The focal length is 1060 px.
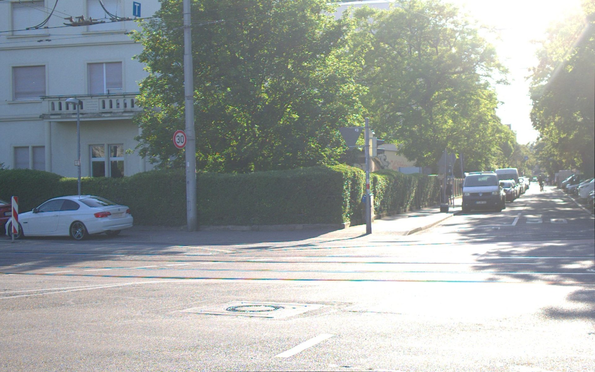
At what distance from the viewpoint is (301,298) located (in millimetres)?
13468

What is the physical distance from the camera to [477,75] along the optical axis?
7378 centimetres

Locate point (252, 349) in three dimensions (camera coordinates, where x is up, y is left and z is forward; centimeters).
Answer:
(-145, 37, 926)

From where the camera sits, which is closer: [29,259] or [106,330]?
[106,330]

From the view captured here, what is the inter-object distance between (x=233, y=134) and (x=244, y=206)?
8589 millimetres

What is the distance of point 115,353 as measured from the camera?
8.97m

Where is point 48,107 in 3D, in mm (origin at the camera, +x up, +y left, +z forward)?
(4024, 13423, 57676)

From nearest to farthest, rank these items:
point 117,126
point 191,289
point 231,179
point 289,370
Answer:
point 289,370 → point 191,289 → point 231,179 → point 117,126

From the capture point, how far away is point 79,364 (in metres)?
8.42

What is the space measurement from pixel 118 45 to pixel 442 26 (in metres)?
27.9

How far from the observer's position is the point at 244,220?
3407cm

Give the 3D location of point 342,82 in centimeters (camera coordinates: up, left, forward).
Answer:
(365, -175, 3931)

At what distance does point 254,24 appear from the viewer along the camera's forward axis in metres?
38.7

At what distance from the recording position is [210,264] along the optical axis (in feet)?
65.8

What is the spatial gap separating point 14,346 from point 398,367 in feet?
11.5

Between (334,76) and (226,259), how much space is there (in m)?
17.6

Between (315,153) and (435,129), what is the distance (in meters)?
34.8

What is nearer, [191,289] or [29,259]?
[191,289]

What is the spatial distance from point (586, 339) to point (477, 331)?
1.06m

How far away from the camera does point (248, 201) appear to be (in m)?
34.0

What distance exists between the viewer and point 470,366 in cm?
834

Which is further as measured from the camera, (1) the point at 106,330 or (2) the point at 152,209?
(2) the point at 152,209

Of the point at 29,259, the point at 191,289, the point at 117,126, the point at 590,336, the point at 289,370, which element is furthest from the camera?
the point at 117,126
